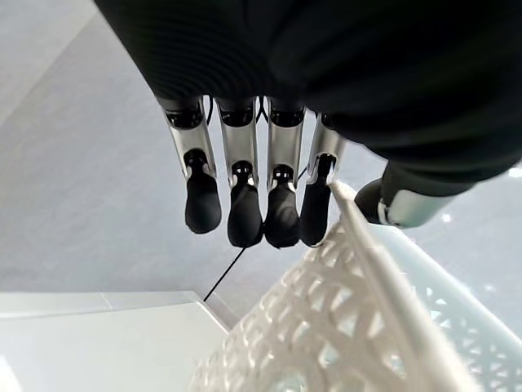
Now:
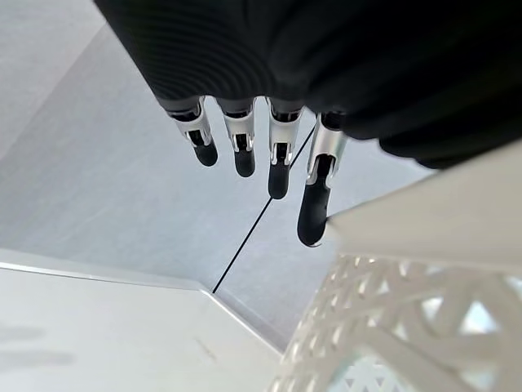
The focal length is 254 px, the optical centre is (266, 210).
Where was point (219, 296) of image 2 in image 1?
[210, 305]
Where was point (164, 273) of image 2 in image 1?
[161, 275]
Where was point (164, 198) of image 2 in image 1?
[165, 202]
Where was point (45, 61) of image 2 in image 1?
[45, 34]
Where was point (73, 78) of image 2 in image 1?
[75, 55]
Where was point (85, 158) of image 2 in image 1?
[86, 147]
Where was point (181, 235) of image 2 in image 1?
[179, 242]
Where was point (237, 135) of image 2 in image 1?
on the gripper
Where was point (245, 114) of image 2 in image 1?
on the gripper
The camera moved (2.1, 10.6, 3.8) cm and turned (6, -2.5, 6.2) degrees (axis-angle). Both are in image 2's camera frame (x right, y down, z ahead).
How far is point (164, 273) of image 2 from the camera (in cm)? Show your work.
Match in image 1: (161, 275)
Lens distortion: small
With the camera's turn undone = (161, 275) rotated by (-6, 2.5, -6.2) degrees = (179, 314)
Parallax in y = 314 - 273 = 41 px
Pixels from centre = 314 - 210 = 104 px
Depth = (focal length × move down - pixels from centre × move ahead) / parallax = (254 × 10.6 - 104 × 3.8) / 41 = (2692.4 - 395.2) / 41 = 2297.2 / 41 = 56.0 cm
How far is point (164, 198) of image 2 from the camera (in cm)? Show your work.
Match in image 1: (165, 202)
Lens distortion: small
With the camera's turn undone = (165, 202) rotated by (-6, 2.5, -6.2) degrees = (178, 239)
Parallax in y = 239 - 198 = 41 px
Pixels from centre = 239 - 210 = 29 px
Depth = (focal length × move down - pixels from centre × move ahead) / parallax = (254 × 10.6 - 29 × 3.8) / 41 = (2692.4 - 110.2) / 41 = 2582.2 / 41 = 63.0 cm
